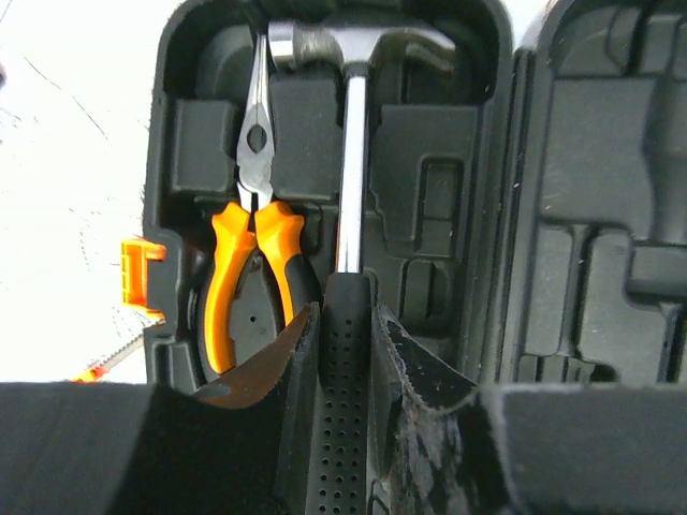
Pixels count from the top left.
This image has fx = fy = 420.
closer to camera (the surface at <456, 292> vs the surface at <101, 329>)	The surface at <456, 292>
camera range to the surface at <638, 86>	6.2 inches
how much farther the surface at <119, 59> is than the surface at <600, 343>	2.2 inches
